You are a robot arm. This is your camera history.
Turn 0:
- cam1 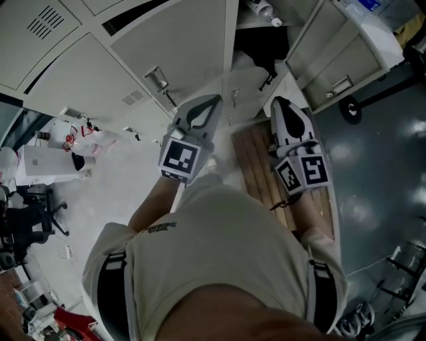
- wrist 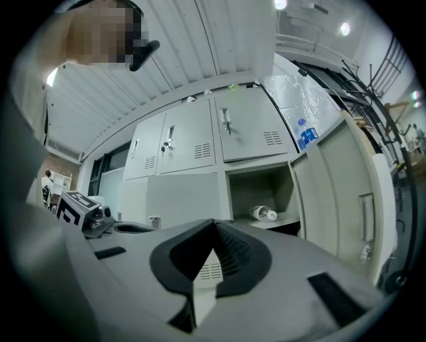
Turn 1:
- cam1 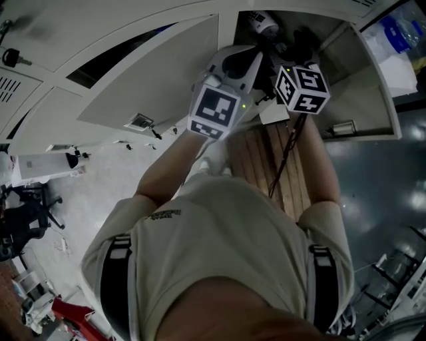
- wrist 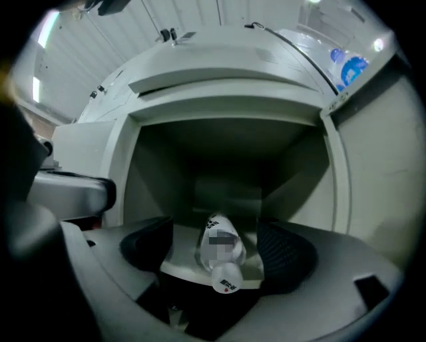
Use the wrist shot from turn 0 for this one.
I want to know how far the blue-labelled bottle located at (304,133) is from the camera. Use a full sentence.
Judging by eye, the blue-labelled bottle located at (304,133) is 279 millimeters from the camera.
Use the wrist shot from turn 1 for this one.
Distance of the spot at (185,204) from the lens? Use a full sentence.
The estimated depth of the spot at (185,204) from the camera is 377 millimeters.
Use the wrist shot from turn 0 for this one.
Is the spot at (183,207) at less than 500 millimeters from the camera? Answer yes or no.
yes
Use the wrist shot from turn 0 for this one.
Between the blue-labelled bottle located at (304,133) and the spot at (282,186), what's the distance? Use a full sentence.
The distance separating the blue-labelled bottle located at (304,133) and the spot at (282,186) is roughly 308 millimeters.
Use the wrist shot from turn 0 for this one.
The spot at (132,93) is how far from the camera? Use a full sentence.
The spot at (132,93) is at a depth of 1147 millimeters.
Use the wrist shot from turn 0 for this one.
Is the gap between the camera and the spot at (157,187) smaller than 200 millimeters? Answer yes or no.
no
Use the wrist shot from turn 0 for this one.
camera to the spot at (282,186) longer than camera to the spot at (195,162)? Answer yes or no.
yes
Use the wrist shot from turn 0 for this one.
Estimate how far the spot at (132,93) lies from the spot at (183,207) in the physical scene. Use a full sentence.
The segment joining the spot at (183,207) and the spot at (132,93) has a length of 2029 millimeters.
